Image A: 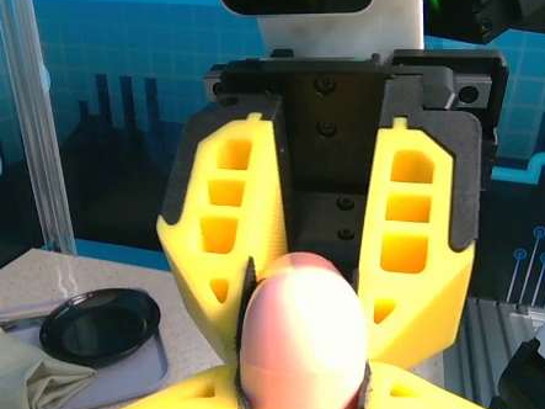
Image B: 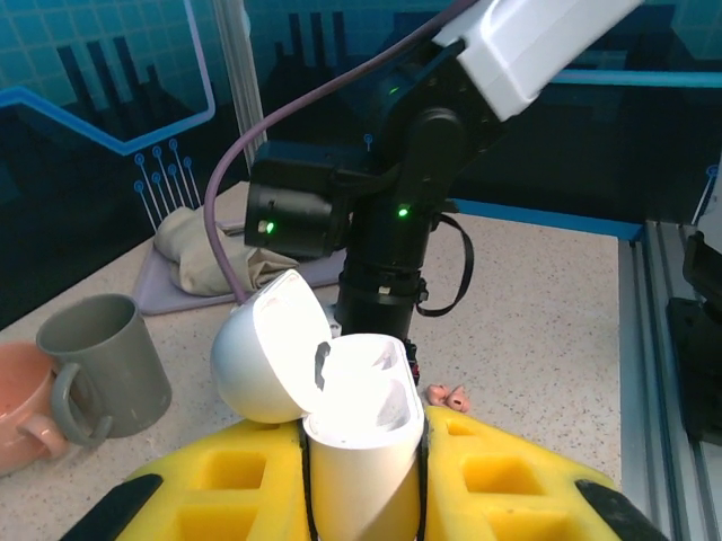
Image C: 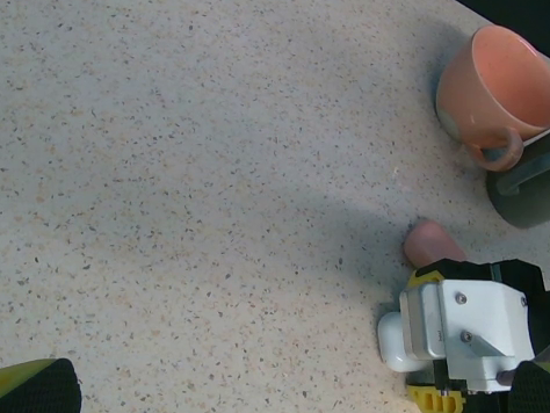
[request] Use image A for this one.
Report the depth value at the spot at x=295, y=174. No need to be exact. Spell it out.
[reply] Seventeen centimetres
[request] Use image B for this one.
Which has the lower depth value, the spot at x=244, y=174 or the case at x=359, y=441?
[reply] The case at x=359, y=441
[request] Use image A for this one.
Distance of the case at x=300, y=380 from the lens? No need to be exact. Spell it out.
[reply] Seven centimetres
